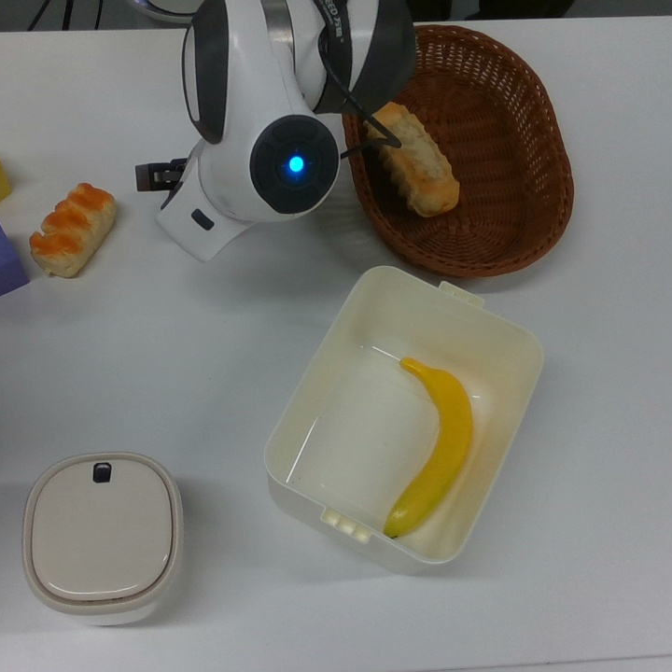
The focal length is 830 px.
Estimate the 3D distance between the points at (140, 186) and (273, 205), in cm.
28.2
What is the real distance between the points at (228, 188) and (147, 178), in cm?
21.6
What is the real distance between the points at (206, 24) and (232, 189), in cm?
12.3
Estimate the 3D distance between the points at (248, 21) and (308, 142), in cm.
10.2
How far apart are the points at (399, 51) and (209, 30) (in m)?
0.15
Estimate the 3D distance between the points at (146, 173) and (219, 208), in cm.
14.8
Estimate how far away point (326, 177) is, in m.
0.61
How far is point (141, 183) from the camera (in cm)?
86.6
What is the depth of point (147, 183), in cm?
83.8
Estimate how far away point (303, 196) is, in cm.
61.4
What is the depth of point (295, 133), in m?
0.59
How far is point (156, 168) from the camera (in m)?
0.82
